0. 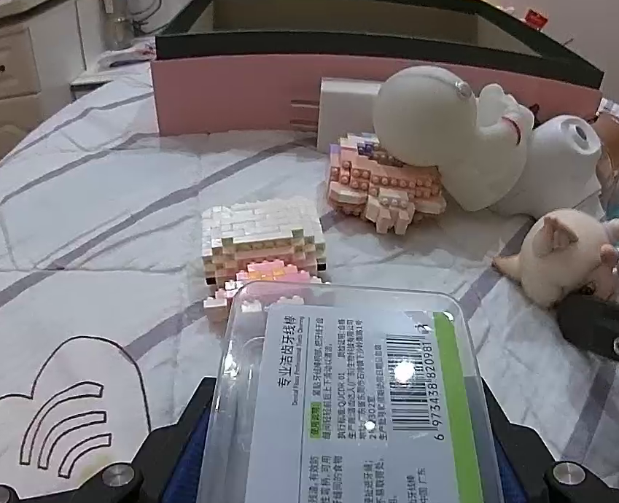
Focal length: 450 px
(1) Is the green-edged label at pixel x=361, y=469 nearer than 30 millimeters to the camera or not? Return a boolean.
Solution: false
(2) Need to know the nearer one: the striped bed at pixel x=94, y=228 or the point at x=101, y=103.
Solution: striped bed at pixel x=94, y=228
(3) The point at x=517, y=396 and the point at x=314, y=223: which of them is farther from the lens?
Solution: point at x=314, y=223
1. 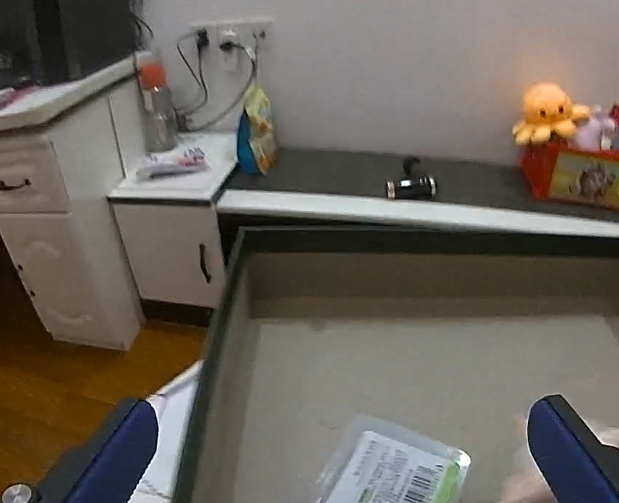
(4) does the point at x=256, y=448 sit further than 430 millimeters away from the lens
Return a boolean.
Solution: false
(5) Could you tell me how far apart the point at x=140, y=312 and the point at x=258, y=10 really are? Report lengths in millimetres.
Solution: 940
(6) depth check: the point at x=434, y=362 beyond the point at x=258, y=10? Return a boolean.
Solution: false
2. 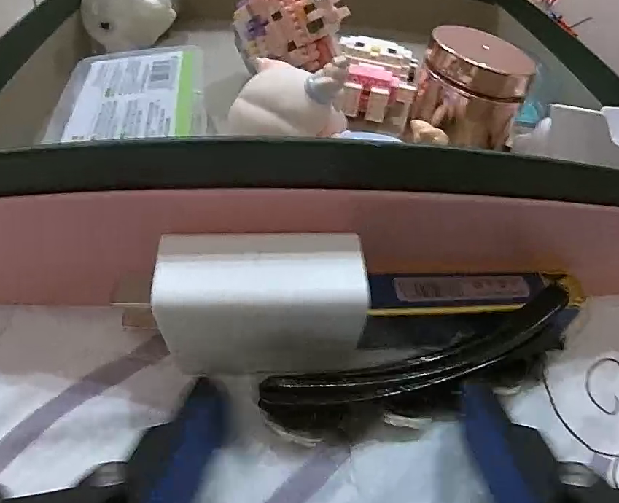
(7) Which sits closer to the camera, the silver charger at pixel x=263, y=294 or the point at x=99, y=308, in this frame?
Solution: silver charger at pixel x=263, y=294
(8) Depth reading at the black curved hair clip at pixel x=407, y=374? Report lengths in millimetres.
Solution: 113
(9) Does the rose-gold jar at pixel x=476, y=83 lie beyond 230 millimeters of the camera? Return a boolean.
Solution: false
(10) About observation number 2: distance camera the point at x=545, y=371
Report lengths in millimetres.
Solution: 127
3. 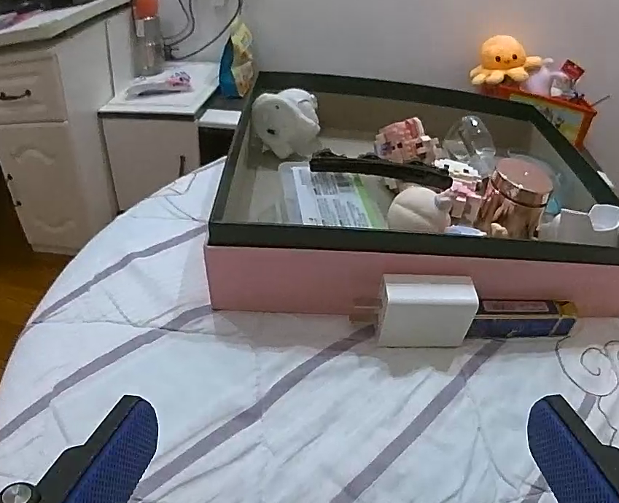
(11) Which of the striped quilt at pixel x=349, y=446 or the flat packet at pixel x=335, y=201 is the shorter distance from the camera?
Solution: striped quilt
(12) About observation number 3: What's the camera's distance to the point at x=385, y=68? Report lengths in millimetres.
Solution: 1329
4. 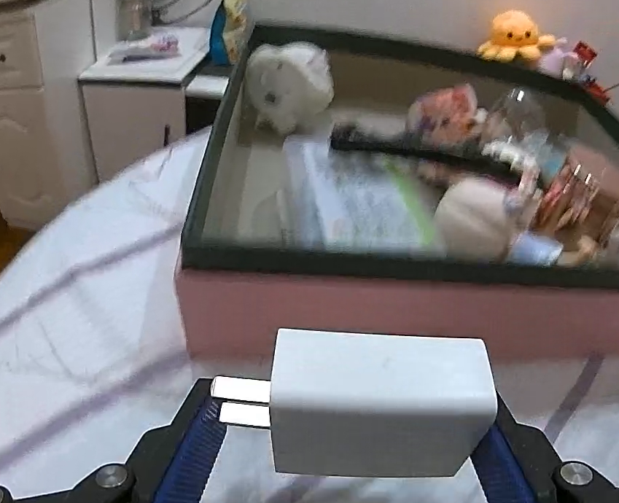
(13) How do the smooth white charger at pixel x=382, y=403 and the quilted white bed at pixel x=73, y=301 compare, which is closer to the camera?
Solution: smooth white charger
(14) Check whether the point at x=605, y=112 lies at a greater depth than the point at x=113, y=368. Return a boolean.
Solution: true
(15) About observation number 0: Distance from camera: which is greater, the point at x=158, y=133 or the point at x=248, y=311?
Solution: point at x=158, y=133
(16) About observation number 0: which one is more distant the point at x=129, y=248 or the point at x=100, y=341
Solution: point at x=129, y=248
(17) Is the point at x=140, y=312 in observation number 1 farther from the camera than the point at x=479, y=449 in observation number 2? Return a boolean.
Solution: true
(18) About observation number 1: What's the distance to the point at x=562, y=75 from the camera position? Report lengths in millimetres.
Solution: 1049
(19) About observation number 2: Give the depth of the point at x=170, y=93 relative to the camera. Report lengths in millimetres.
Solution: 148
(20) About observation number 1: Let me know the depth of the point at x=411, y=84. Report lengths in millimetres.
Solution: 1162
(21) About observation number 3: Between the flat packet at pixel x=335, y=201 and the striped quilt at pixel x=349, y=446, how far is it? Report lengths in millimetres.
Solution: 145
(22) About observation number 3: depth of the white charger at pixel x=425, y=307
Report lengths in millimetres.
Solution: 217
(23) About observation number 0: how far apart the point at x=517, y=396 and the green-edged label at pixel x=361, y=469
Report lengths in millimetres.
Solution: 76
